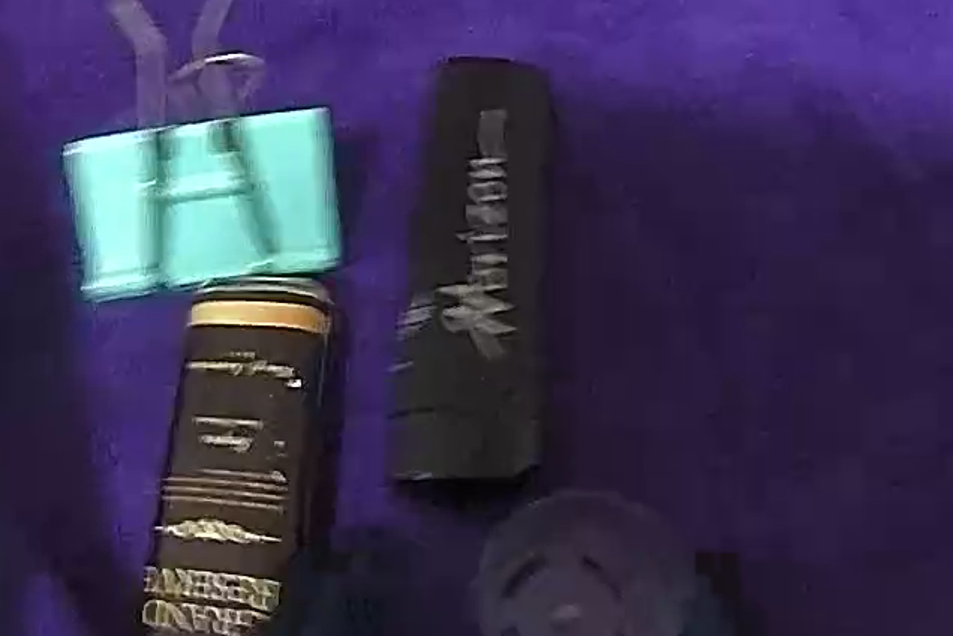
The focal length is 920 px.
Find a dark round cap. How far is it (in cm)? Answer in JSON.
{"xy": [580, 617], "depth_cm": 11.5}
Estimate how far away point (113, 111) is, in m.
0.161
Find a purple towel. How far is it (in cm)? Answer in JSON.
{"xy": [754, 141], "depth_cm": 17.0}
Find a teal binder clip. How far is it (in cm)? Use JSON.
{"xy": [198, 198], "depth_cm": 13.9}
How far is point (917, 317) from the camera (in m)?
0.156
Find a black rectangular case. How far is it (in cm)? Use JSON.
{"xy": [474, 279], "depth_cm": 13.9}
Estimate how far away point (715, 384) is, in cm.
14.7
